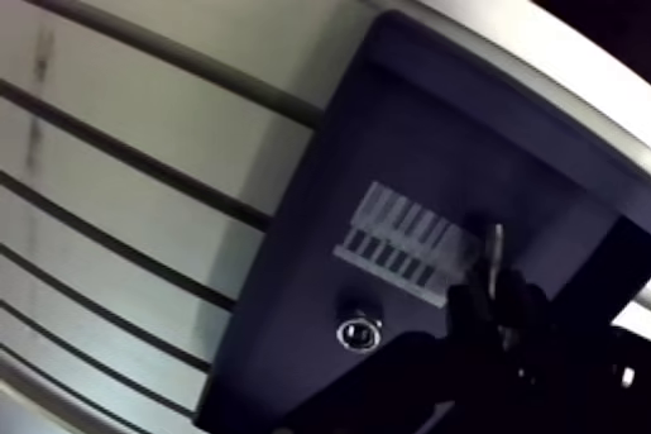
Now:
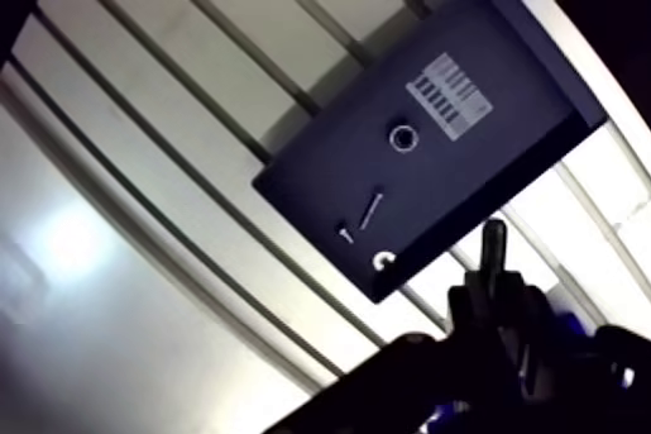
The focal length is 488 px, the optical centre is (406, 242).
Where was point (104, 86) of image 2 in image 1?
[15, 312]
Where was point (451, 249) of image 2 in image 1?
hidden
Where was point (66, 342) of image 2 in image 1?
out of view
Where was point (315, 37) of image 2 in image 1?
[180, 211]
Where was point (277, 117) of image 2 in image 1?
[192, 321]
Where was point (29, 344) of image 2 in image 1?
out of view
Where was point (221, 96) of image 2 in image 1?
[121, 310]
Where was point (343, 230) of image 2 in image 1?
out of view
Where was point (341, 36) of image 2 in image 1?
[215, 195]
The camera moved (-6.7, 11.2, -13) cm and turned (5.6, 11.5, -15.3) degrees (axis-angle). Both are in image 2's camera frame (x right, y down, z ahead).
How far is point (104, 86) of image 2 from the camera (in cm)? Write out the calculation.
In image 1: (15, 312)
Lens distortion: too large to triangulate
Estimated depth ≈ 30.9 cm
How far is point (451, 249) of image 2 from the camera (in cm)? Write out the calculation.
In image 1: hidden, so can't triangulate
Estimated depth ≈ 36.6 cm
